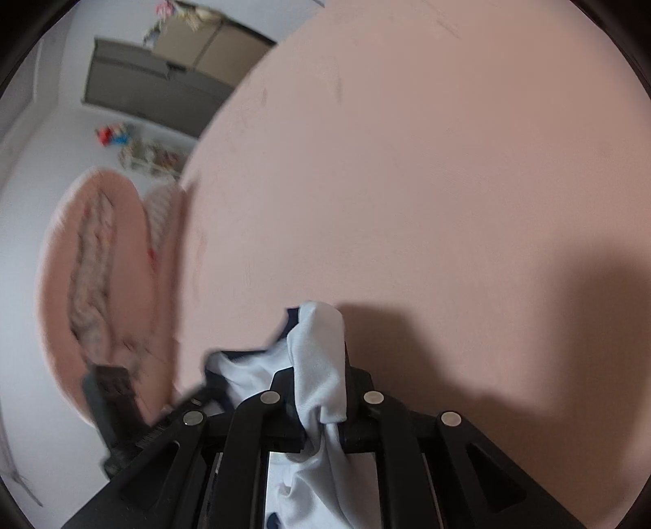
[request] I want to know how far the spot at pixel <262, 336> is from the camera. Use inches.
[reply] About 8.2 in.
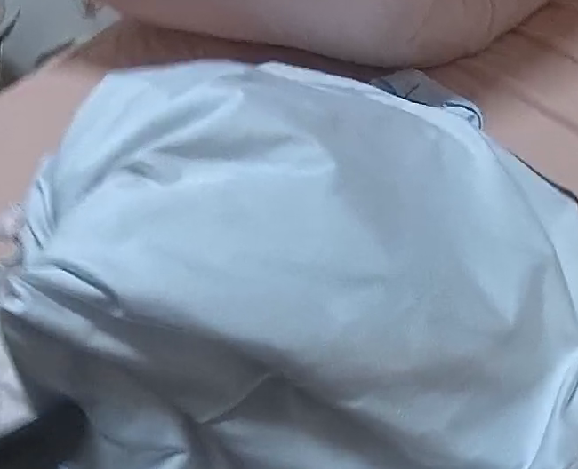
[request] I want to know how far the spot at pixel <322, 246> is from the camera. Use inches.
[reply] About 6.5 in.
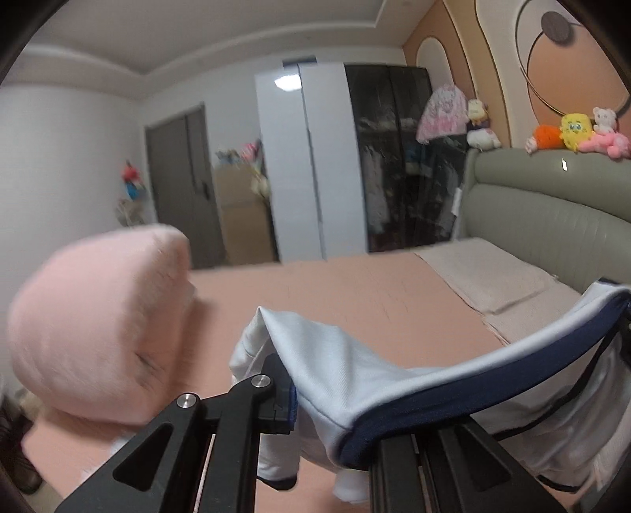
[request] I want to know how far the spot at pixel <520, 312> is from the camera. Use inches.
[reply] About 23.6 in.
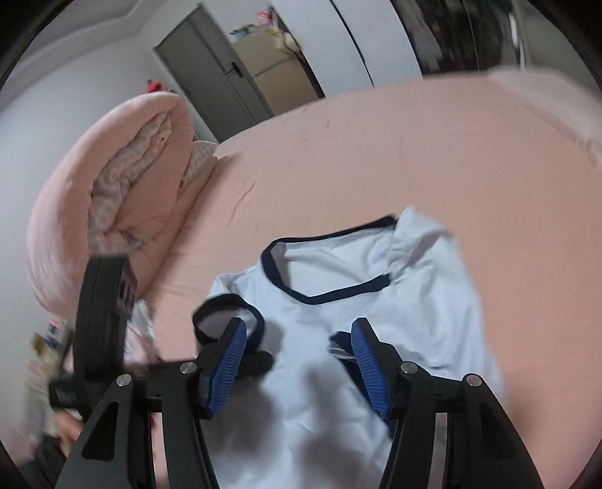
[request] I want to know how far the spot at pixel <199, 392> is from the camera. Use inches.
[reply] About 2.5 in.
